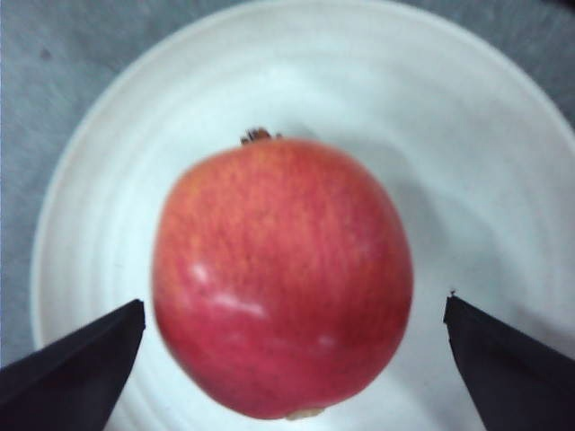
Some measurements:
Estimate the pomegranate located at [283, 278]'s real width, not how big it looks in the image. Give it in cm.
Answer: 6.9
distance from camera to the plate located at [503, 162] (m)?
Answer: 0.152
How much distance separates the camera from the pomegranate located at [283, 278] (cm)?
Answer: 9.1
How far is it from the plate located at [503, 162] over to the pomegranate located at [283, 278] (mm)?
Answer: 107
